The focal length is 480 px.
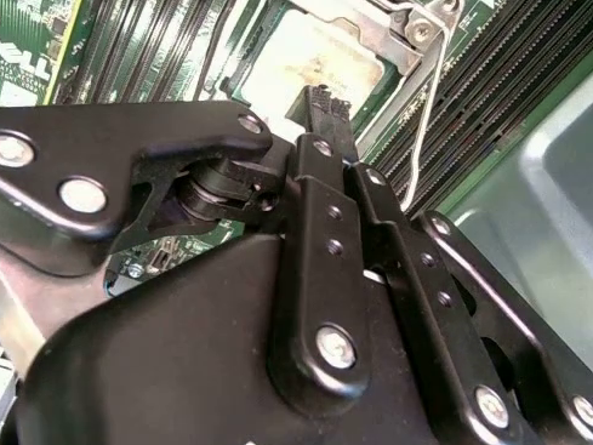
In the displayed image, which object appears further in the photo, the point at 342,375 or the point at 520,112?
the point at 520,112

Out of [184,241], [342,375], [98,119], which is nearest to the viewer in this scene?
[342,375]

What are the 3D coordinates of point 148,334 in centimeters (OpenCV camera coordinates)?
(-2.0, 1.5, 6.4)

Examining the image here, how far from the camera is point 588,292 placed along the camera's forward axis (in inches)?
6.11

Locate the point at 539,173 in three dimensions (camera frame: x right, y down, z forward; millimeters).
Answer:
(97, -20, 195)

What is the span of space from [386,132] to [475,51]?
4.5 cm

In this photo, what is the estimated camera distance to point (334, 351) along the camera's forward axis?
0.068 metres

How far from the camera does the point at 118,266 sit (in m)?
0.246

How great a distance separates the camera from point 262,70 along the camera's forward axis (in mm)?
175

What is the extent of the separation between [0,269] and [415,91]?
0.525ft

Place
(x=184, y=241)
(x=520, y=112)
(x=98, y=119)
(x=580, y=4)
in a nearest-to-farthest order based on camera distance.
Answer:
(x=98, y=119) → (x=580, y=4) → (x=520, y=112) → (x=184, y=241)

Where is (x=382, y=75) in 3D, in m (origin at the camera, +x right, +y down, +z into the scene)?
(0.032, -0.055, 0.179)

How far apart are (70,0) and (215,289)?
0.142 m

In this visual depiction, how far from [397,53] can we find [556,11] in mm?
57

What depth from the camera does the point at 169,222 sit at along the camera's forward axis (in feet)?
0.361

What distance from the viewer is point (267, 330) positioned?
0.075 metres

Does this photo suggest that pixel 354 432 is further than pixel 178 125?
No

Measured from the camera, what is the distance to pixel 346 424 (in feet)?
0.223

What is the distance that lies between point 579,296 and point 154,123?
0.141 meters

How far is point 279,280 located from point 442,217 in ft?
0.222

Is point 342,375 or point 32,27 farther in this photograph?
point 32,27

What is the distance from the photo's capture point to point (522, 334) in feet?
0.350

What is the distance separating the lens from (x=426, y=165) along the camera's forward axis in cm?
20.9
